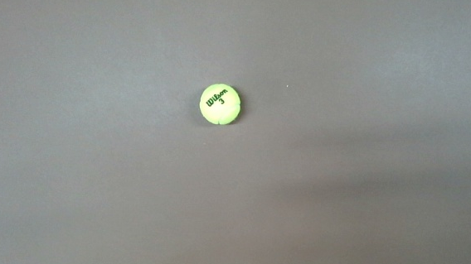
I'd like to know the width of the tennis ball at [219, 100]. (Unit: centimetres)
6.5 cm

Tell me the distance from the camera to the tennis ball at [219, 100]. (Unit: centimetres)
52.4 cm

